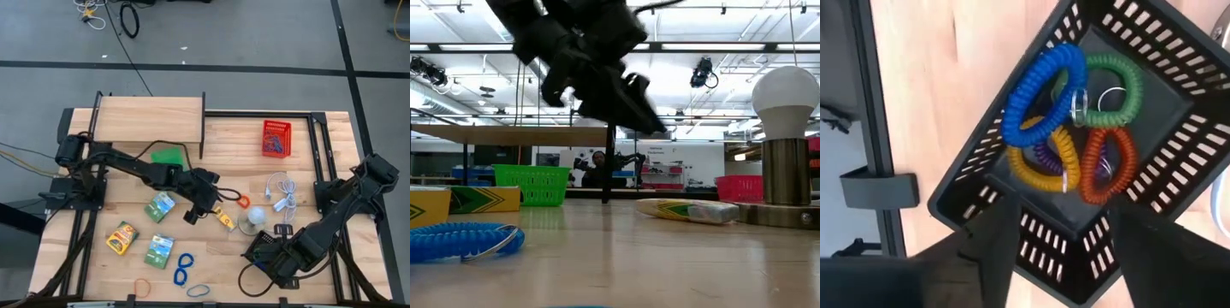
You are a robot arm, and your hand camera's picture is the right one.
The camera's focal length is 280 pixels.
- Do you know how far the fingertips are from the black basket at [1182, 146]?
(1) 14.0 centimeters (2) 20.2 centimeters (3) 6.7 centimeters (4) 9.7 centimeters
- 4
